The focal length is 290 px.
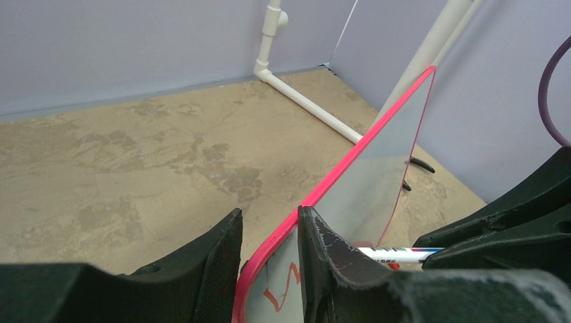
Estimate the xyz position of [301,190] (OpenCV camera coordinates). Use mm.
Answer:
(22, 52, 563)

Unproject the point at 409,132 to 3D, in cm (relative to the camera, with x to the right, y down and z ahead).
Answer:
(13.4, -3.5, 32.6)

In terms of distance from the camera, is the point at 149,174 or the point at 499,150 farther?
the point at 499,150

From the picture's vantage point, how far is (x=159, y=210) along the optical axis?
0.442 m

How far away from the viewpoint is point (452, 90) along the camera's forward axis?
2.506 ft

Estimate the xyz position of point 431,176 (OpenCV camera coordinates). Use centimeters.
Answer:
(36.0, 3.2, 73.4)

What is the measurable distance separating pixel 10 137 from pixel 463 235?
616mm

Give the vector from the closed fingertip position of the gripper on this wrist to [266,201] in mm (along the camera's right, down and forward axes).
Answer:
(-35, 43, 372)

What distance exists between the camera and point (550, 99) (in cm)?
62.4

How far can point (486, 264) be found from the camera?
0.605 ft

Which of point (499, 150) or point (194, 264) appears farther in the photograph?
point (499, 150)

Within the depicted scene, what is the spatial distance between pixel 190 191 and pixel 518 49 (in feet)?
2.490

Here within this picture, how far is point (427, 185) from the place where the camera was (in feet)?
2.313

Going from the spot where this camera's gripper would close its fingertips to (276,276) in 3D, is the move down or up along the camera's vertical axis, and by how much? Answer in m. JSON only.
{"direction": "down", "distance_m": 0.037}

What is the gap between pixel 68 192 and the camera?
41.7cm

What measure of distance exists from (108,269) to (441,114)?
833mm

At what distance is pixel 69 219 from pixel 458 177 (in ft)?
2.920

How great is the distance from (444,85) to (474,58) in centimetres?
9.4

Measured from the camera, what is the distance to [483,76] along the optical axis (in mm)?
702

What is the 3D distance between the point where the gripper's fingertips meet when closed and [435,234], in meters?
0.126

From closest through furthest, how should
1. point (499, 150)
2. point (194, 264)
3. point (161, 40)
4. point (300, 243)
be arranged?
point (194, 264)
point (300, 243)
point (161, 40)
point (499, 150)

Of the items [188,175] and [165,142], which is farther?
[165,142]

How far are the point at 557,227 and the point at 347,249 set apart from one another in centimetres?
15.6

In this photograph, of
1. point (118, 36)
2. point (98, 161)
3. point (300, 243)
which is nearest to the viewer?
point (300, 243)

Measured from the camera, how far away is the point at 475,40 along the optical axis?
69.3 cm

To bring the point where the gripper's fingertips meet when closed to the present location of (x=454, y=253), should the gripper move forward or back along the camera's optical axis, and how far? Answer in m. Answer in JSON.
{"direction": "forward", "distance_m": 0.037}

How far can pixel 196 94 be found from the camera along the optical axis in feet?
2.166
